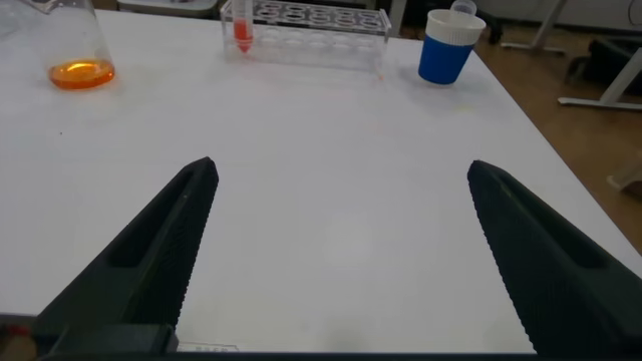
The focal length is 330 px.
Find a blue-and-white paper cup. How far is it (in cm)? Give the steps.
Pixel: (453, 26)
Edge pixels: (424, 43), (469, 51)
Size in pixels = sqrt((469 - 424)**2 + (51 - 43)**2) = 46 px
Physical size ~ 6.2 cm
Distance = focal length * physical size / size in pixels = 330 * 6.2 / 46 = 44.5 cm
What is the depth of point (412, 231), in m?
0.29
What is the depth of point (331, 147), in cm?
36.8
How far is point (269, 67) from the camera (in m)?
0.50
